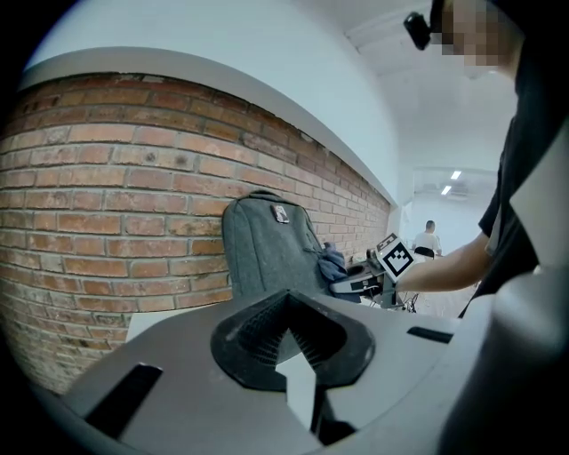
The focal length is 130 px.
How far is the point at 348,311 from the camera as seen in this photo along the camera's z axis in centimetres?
7.1

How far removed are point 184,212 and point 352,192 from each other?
37.17 inches

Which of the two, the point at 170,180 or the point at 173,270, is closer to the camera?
the point at 170,180

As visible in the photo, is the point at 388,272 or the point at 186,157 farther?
the point at 186,157

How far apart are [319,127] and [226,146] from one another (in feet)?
1.094

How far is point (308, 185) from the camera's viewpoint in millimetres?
583

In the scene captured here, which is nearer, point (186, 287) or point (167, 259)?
point (167, 259)

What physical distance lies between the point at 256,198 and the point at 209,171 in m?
0.157

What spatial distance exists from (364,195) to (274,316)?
3.957 feet

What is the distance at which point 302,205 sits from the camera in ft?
1.901

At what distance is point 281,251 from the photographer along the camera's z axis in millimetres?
294

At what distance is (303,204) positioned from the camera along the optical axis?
58.3cm

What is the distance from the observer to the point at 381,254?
0.221 meters

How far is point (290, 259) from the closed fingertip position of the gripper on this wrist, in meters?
0.181

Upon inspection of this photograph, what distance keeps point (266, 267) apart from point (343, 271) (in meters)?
0.188

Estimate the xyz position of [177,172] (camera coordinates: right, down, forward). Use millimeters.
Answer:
(-283, -139, 281)

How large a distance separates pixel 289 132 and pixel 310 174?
20.4 cm

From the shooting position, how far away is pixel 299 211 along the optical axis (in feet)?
1.450

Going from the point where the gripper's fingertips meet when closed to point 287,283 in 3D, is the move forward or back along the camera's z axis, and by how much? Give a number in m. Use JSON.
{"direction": "forward", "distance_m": 0.139}

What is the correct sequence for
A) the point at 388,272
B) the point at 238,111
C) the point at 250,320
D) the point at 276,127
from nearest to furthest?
the point at 250,320 < the point at 388,272 < the point at 238,111 < the point at 276,127

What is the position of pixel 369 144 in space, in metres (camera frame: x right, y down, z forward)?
(0.516, -0.502, 0.672)

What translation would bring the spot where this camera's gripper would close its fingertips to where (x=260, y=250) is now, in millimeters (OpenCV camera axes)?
(-61, -3, 160)

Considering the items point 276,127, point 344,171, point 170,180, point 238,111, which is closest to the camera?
point 170,180

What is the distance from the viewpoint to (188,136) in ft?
0.908

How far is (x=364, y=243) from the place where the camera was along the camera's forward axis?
1172mm

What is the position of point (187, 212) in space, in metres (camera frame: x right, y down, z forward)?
(-0.264, -0.034, 0.312)

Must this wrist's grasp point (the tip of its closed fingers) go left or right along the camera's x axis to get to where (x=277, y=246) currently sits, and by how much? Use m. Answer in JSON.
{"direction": "left", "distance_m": 0.026}
